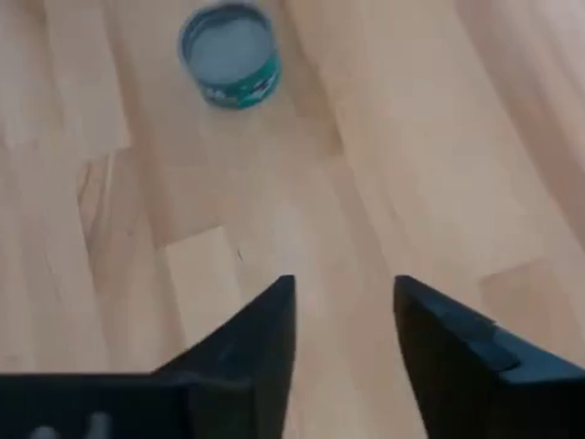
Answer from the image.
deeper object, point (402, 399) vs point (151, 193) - point (151, 193)
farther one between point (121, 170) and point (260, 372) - point (121, 170)
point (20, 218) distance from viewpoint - 0.282 meters
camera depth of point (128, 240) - 0.267 meters
